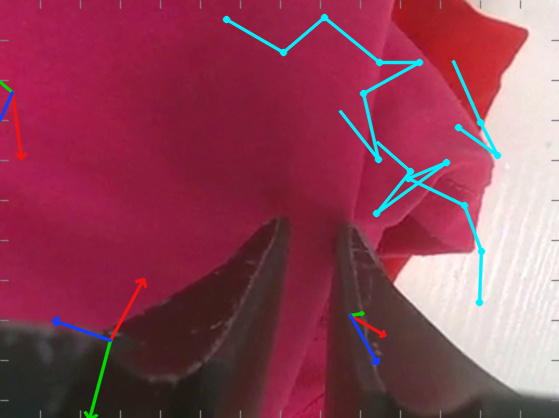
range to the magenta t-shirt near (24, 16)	18 centimetres
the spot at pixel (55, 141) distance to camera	18 centimetres
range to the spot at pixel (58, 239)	18 centimetres
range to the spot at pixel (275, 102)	17 centimetres
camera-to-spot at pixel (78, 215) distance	18 centimetres
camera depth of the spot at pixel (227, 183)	18 centimetres
